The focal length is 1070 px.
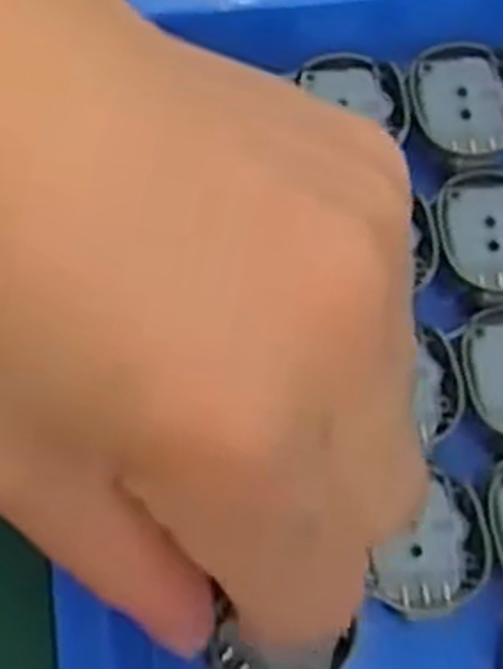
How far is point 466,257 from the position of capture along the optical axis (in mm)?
235

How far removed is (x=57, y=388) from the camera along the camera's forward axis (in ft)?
0.490

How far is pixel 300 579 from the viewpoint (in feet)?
0.536

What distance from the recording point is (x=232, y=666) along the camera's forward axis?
0.219 metres

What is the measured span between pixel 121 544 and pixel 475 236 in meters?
0.105

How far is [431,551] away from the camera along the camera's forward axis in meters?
0.226

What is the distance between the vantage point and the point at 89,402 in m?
0.146

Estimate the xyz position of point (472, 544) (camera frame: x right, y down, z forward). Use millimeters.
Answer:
(43, 40, 226)

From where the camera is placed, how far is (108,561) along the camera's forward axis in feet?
0.598

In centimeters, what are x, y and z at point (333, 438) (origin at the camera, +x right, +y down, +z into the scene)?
(1.1, 1.4, 15.3)

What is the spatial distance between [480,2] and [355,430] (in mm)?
118

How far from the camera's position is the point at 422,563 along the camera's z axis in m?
0.225

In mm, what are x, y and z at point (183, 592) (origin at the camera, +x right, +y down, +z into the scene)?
(-12, 44, 192)

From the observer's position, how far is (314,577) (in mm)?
164
